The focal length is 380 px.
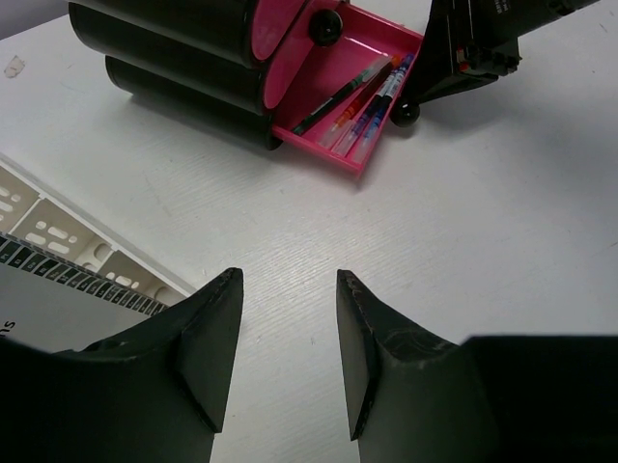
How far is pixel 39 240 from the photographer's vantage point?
323 millimetres

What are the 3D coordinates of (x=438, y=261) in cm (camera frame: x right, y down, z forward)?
(13.1, 2.6, 36.1)

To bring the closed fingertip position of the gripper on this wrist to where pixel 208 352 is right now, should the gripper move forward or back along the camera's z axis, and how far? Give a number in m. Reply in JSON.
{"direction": "back", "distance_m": 0.046}

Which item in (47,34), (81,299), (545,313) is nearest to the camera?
(81,299)

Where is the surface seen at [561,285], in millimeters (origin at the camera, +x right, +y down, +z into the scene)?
(242, 47, 349)

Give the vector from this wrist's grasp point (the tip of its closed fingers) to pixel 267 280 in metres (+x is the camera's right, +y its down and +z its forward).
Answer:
(-0.027, 0.027, 0.214)

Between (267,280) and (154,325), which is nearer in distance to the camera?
(154,325)

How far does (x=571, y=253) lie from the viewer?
35.7 cm

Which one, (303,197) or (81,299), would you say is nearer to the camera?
(81,299)

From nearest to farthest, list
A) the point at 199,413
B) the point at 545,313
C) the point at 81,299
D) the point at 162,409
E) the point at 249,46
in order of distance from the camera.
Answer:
the point at 162,409 < the point at 199,413 < the point at 81,299 < the point at 249,46 < the point at 545,313

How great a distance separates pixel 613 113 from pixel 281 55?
362 millimetres

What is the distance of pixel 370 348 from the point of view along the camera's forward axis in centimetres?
7.9

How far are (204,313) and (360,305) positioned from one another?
0.042 meters

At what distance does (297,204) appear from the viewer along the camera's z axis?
1.265 ft

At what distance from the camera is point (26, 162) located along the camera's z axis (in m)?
0.417

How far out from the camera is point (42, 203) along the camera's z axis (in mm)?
304

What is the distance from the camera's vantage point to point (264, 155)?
1.326 feet

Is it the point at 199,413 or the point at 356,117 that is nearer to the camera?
the point at 199,413

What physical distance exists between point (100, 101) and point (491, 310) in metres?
0.473

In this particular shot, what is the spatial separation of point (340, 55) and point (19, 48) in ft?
1.304

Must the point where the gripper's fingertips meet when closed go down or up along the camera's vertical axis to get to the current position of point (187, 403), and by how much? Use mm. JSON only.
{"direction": "down", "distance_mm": 22}

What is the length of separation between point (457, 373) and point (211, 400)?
8.4cm

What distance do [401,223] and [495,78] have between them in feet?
0.520

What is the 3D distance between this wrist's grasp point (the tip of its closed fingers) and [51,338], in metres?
0.173

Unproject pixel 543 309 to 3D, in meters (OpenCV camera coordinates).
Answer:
(0.221, 0.068, 0.344)

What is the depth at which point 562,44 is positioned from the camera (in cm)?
42.9

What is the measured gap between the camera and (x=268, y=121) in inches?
13.77
